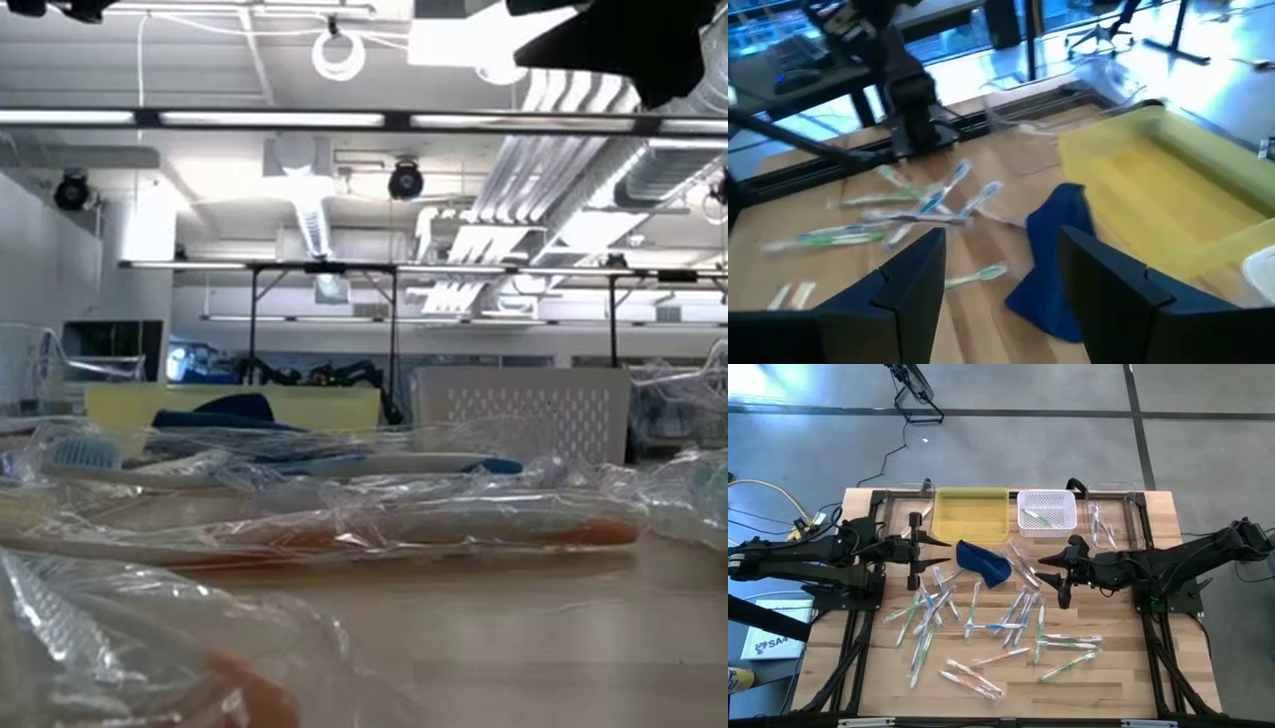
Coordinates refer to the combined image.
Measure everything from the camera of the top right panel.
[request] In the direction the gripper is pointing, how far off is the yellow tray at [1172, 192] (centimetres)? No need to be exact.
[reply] 33 centimetres
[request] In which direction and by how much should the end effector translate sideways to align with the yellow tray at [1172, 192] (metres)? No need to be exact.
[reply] right: 0.27 metres
